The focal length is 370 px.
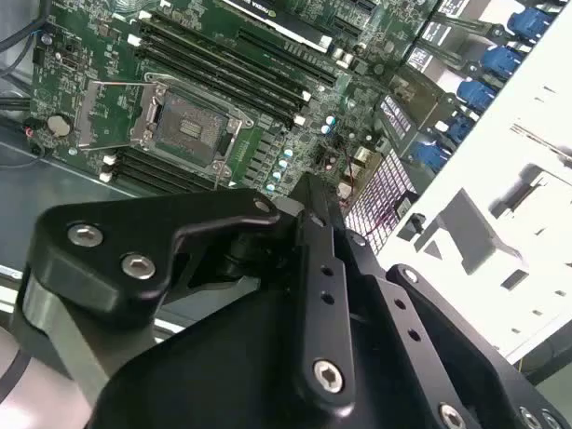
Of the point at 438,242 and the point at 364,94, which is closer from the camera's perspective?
the point at 364,94

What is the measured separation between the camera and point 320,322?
0.241 ft

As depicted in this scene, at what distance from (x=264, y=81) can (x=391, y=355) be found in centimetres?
28.5

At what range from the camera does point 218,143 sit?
0.350 meters

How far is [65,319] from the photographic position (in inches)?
2.68

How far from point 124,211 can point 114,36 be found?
0.951 ft

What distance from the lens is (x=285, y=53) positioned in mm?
307

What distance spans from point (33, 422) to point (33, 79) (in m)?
0.334

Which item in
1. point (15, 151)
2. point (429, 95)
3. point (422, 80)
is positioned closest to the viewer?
point (429, 95)

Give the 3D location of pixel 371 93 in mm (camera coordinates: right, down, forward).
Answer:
(75, -106, 322)

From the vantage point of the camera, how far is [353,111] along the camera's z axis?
332 millimetres

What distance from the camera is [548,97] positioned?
32.0cm

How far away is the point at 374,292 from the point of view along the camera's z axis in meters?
0.096

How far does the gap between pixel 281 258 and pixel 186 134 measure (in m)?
0.268

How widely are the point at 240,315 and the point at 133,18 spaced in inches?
12.16

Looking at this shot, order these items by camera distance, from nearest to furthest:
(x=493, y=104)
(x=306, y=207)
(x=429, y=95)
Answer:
(x=306, y=207), (x=493, y=104), (x=429, y=95)

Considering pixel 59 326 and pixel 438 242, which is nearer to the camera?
pixel 59 326

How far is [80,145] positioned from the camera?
0.975 feet

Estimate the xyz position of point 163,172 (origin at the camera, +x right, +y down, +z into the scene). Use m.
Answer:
(-0.123, -0.042, 0.371)

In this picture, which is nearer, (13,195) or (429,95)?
(429,95)

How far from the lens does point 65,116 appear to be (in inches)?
13.55

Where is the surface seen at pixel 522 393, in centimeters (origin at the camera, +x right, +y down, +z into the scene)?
(5.3, 4.0, 8.2)

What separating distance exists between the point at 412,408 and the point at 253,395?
0.096ft
